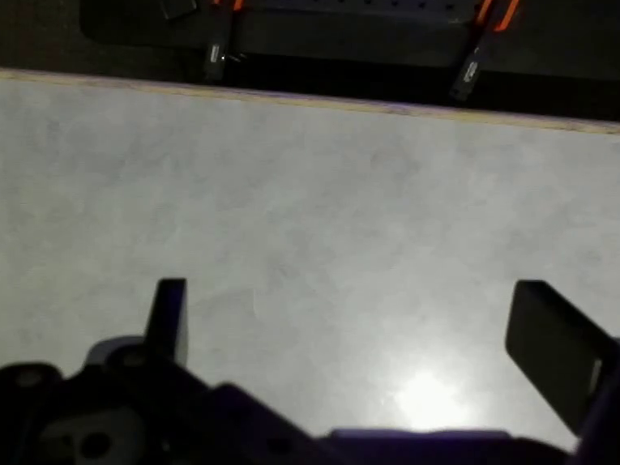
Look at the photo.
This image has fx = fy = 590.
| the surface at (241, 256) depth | 610 millimeters |
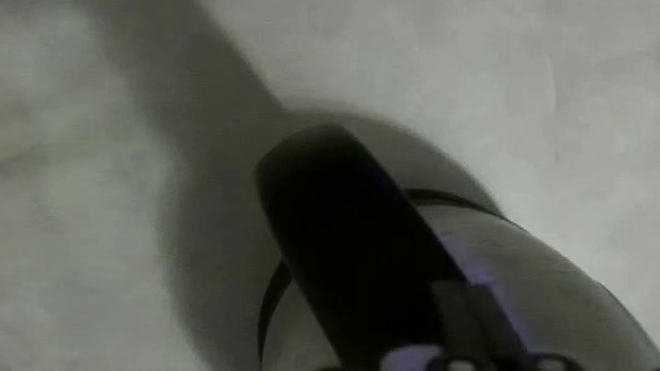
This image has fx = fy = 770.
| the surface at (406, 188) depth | 397 millimeters |
